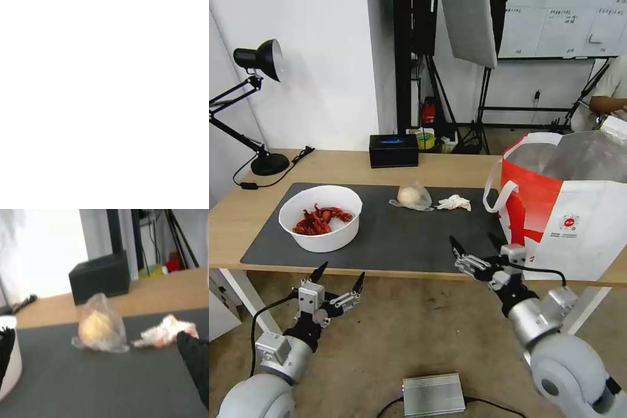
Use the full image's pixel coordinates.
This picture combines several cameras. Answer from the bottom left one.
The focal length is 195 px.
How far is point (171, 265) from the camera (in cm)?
245.0
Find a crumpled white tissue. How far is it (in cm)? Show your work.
Position in the image: (166, 331)
Endpoints: (160, 322), (166, 345)
Size in pixels = sqrt((166 - 160)^2 + (345 - 322)^2) = 24 px
Actual size: about 4.6 cm
Depth = focal length * actual size / size in pixels = 195 * 4.6 / 24 = 37.4 cm
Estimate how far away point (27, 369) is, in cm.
47.4
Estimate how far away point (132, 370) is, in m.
0.360
